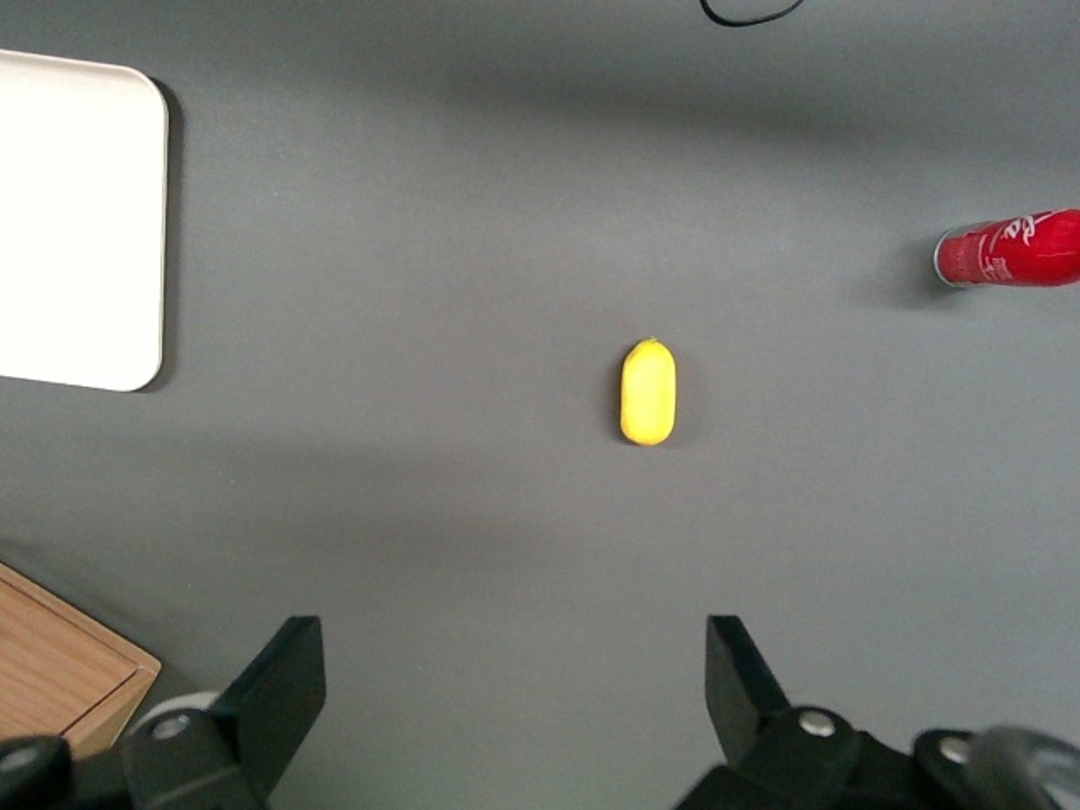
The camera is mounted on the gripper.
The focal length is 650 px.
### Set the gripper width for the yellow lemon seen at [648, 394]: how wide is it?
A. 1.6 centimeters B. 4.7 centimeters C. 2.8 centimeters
B. 4.7 centimeters

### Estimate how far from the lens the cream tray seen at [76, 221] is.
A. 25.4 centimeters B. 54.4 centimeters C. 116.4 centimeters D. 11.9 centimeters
B. 54.4 centimeters

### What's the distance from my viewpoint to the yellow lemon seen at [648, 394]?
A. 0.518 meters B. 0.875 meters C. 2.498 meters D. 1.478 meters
A. 0.518 meters

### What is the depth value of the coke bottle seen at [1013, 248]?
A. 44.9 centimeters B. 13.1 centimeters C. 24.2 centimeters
A. 44.9 centimeters

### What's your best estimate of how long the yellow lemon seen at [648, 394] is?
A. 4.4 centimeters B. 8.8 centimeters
B. 8.8 centimeters

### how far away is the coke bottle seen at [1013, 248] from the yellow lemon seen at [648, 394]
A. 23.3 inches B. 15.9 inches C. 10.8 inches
C. 10.8 inches

